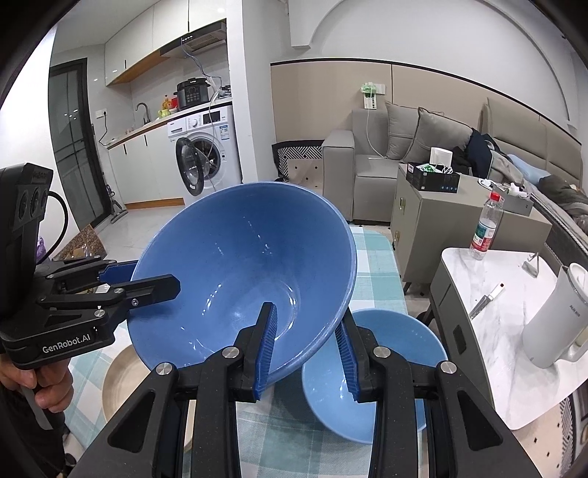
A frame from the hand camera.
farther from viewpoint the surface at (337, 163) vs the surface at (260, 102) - the surface at (260, 102)
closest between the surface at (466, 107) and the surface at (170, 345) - the surface at (170, 345)
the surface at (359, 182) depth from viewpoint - 1.2 metres
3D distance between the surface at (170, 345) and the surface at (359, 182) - 1.3 metres
